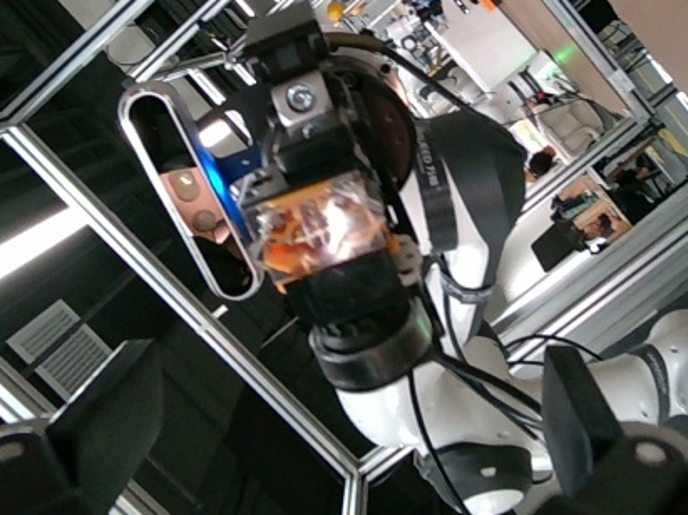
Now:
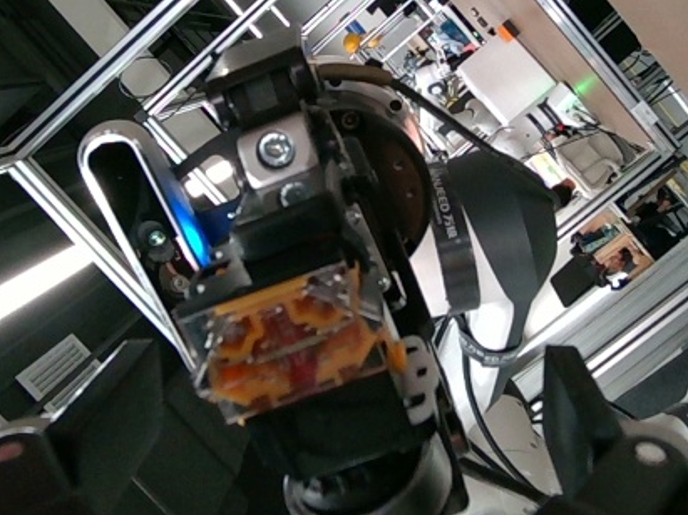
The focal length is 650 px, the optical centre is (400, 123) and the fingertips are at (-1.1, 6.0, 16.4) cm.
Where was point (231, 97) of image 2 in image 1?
[264, 59]
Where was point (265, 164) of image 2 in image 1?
[293, 108]
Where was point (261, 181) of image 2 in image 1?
[291, 120]
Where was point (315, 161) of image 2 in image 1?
[331, 106]
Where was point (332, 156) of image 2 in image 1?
[342, 103]
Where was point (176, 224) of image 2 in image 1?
[202, 168]
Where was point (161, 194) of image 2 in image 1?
[189, 142]
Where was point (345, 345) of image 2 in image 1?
[356, 230]
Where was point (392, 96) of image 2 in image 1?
[382, 60]
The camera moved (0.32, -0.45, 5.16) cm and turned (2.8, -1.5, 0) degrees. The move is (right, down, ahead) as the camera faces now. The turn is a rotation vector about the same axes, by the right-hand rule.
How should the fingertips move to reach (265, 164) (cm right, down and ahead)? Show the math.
Match in image 1: (293, 108)
Lens distortion: small
Corrected for the turn = (293, 108) rotated by (-2.8, 1.5, 0) degrees = (310, 140)
Shift in x = 310 - 265 = 45 px
Pixels from centre = 310 - 400 = -90 px
Depth = (focal length * move right - pixels from centre * move ahead) / shift = (650 * 0.32 - (-90) * 5.16) / 45 = (208 - (-464.4)) / 45 = 672.4 / 45 = 14.9 cm
Right of the camera = (x - centre x) * depth / focal length = (265 - 400) * 14.9 / 650 = -3.1 cm
Down from the camera = (y - centre y) * depth / focal length = (164 - 123) * 14.9 / 650 = 0.9 cm
From the fingertips = (right, down, depth) - fingertips = (-3.1, 0.9, 14.9) - (-1.1, 6.0, 16.4) = (-2.0, -5.1, -1.5) cm
Would the fingertips close on that exact spot? no
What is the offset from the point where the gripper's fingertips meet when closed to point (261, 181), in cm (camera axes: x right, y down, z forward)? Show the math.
Match in image 1: (291, 120)
Lens distortion: small
Corrected for the turn = (291, 120) rotated by (-2.8, 1.5, 0) degrees = (308, 152)
Shift in x = 308 - 261 = 47 px
Pixels from centre = 308 - 400 = -92 px
Depth = (focal length * move right - pixels from centre * move ahead) / shift = (650 * 0.32 - (-92) * 5.16) / 47 = (208 - (-474.72)) / 47 = 682.72 / 47 = 14.5 cm
Right of the camera = (x - centre x) * depth / focal length = (261 - 400) * 14.5 / 650 = -3.1 cm
Down from the camera = (y - centre y) * depth / focal length = (181 - 123) * 14.5 / 650 = 1.3 cm
From the fingertips = (right, down, depth) - fingertips = (-3.1, 1.3, 14.5) - (-1.1, 6.0, 16.4) = (-2.0, -4.7, -1.9) cm
Would the fingertips close on that exact spot? no
